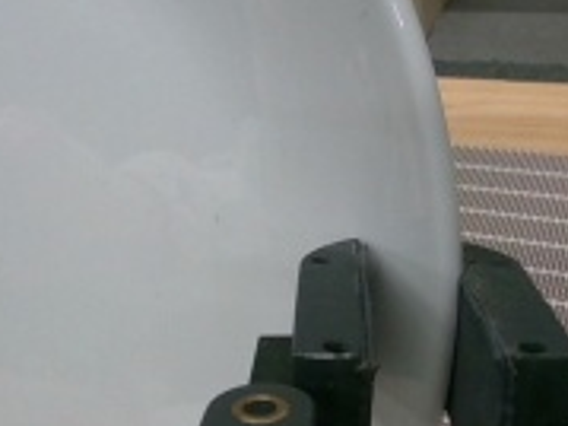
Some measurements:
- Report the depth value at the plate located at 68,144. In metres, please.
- Around 0.149 m.
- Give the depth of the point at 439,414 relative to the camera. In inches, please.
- Around 3.5 in.
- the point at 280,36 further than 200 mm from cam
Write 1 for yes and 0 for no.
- 0
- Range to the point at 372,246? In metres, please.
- Around 0.097 m.
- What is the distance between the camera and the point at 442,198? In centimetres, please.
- Around 8.7 cm.
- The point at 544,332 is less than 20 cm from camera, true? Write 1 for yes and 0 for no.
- 1
